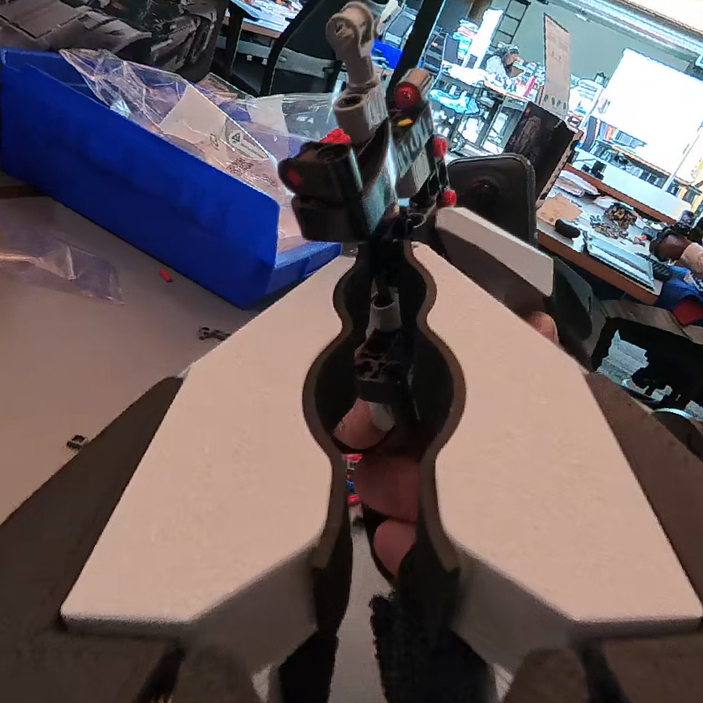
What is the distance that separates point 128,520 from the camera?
76 mm

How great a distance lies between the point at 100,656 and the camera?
64 mm

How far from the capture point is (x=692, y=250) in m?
1.840

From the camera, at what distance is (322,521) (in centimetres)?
7.5

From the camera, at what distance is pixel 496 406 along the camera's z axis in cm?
8.8

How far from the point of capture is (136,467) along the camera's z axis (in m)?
0.082

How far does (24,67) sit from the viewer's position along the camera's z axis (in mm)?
525

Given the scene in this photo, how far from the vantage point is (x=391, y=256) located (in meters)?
0.136
